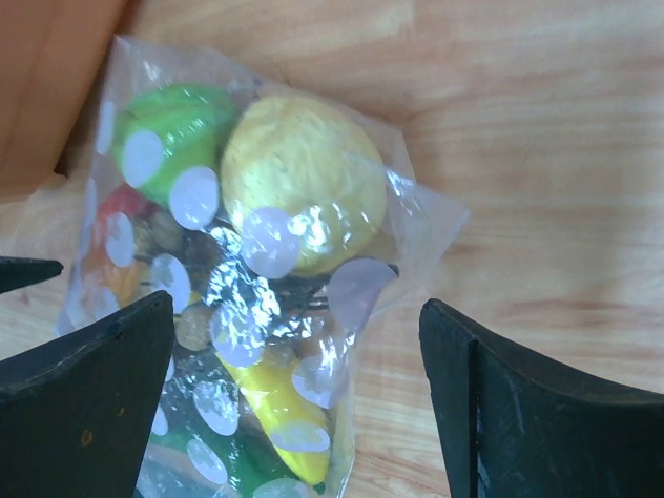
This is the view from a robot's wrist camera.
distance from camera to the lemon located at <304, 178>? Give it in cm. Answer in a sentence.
From the lens, the lemon located at <304, 178> is about 16.4 centimeters away.
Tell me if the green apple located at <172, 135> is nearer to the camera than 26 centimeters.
yes
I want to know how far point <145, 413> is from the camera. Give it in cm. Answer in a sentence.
The distance between the lens and point <145, 413> is 12.1 centimeters.
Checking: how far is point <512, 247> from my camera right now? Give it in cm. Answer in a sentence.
The distance between the lens and point <512, 247> is 20.0 centimeters.
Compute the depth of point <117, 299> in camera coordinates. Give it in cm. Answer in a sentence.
In camera coordinates, point <117, 299> has a depth of 21.2 centimeters.
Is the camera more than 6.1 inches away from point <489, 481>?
no
